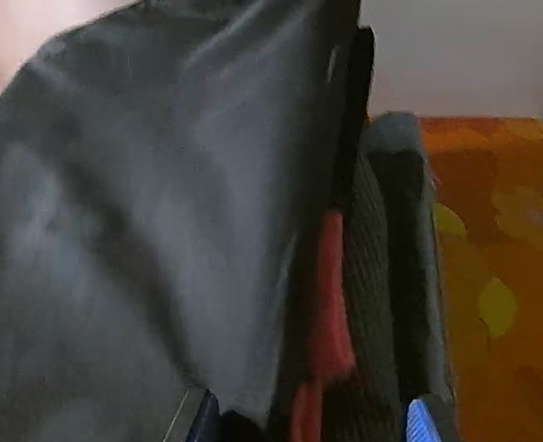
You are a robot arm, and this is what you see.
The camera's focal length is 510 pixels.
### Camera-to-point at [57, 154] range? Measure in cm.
18.6

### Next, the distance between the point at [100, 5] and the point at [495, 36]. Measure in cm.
28.5

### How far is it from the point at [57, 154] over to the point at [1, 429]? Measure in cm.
10.6

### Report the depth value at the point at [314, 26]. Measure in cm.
19.1

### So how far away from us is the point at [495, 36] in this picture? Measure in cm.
33.3

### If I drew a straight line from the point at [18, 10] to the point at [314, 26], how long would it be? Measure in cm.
27.6

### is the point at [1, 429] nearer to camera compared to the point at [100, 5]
Yes

